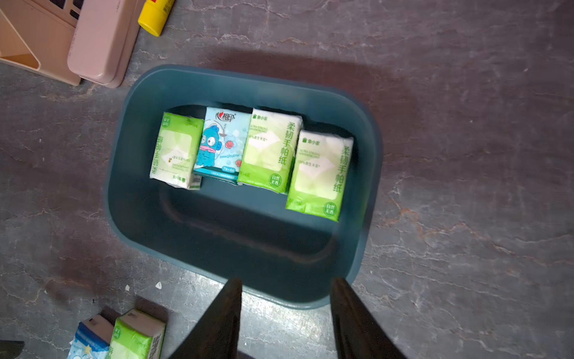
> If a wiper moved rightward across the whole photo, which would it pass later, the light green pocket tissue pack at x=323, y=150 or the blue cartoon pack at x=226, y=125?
The light green pocket tissue pack
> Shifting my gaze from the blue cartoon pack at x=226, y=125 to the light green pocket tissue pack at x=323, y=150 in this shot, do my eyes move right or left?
Right
